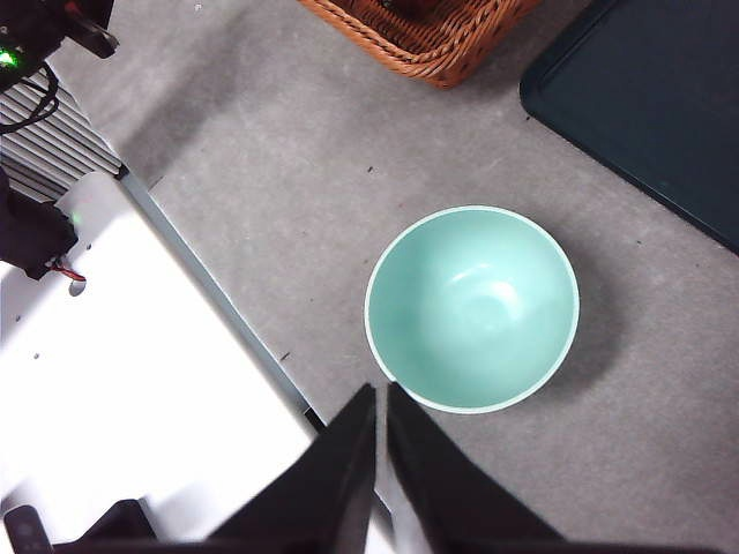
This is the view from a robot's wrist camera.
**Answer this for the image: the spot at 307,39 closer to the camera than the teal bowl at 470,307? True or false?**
False.

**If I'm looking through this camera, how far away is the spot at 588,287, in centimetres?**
Approximately 32.6 cm.

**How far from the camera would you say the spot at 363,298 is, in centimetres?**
Approximately 37.4 cm.

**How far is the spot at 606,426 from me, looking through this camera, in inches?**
Approximately 11.7 in.

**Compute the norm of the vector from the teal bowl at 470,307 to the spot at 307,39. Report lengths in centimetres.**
Approximately 29.5 cm.

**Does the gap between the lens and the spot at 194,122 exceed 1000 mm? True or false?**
False.

